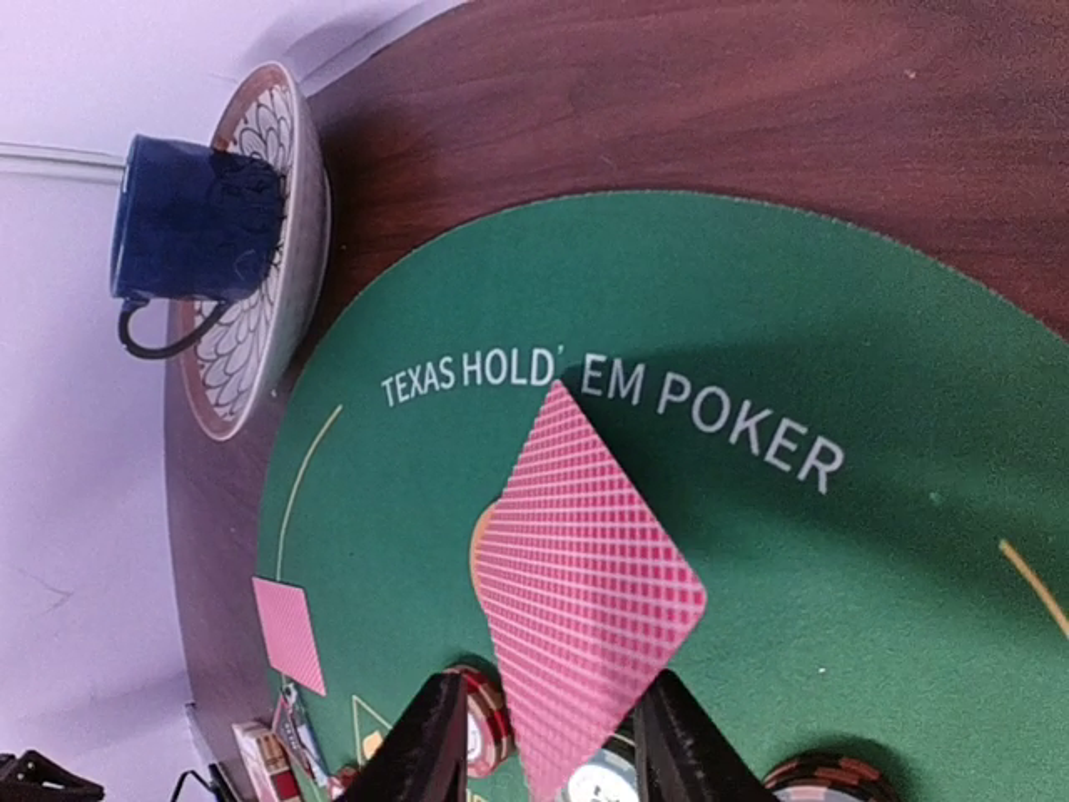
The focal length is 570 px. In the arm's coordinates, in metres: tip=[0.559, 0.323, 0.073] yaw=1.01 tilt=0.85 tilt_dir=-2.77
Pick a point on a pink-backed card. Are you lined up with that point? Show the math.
Pink-backed card: at (279, 602)
Where the gripper would land if it went straight down: (565, 693)
Gap right in the picture ≈ -0.263 m
Gap up in the picture ≈ -0.054 m, ignoring height (the point only appears above the landing spot because of the viewpoint)
Picture right, in the arm's axes = (cos(yaw), sin(yaw)) = (cos(1.01), sin(1.01)) = (0.532, 0.847)
Picture up, in the arm's axes = (-sin(yaw), cos(yaw)) = (-0.847, 0.532)
Move = gap right * picture right + gap up * picture up = -0.263 * (0.532, 0.847) + (-0.054) * (-0.847, 0.532) = (-0.094, -0.251) m
Goal = tip + move = (0.559, 0.323) + (-0.094, -0.251) = (0.465, 0.072) m
Distance to move = sqrt((-0.094)^2 + (-0.251)^2) = 0.268 m
Lined up (within 0.02 m)? 0.268 >= 0.02, so no
